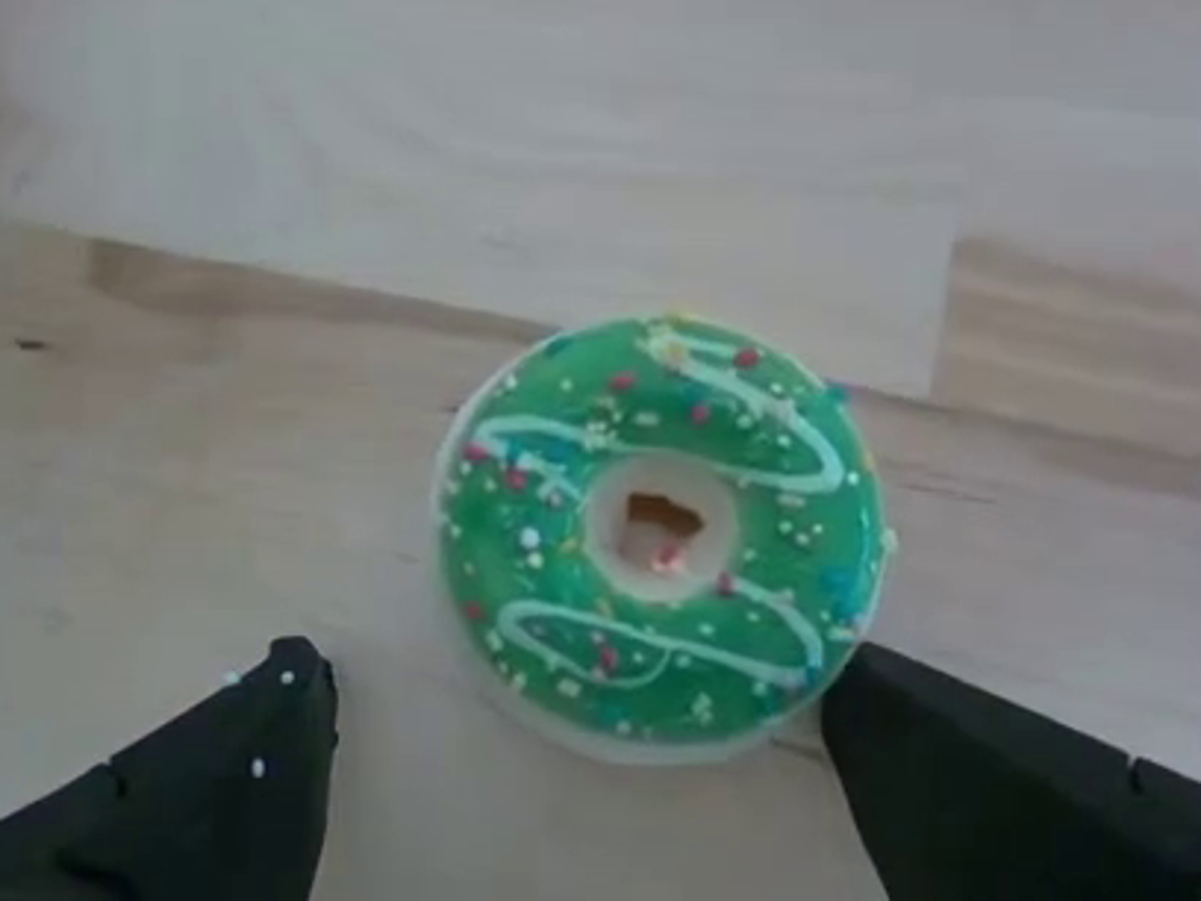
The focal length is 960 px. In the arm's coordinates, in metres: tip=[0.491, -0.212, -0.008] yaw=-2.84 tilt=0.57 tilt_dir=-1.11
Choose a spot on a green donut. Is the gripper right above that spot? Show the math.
Green donut: pixel (657, 658)
Going straight down, the gripper lands at: (586, 676)
Offset right in the picture ≈ 0.007 m
Offset up in the picture ≈ 0.001 m
Picture right, in the arm's axes = (cos(yaw), sin(yaw)) = (cos(-2.84), sin(-2.84)) = (-0.955, -0.297)
Picture up, in the arm's axes = (-sin(yaw), cos(yaw)) = (0.297, -0.955)
Move = offset right * picture right + offset up * picture up = 0.007 * (-0.955, -0.297) + 0.001 * (0.297, -0.955) = (-0.006, -0.003) m
New position = tip + move = (0.491, -0.212) + (-0.006, -0.003) = (0.485, -0.215) m
Distance to move = sqrt((-0.006)^2 + (-0.003)^2) = 0.007 m
Lined up (within 0.02 m)? 0.007 < 0.02, so yes
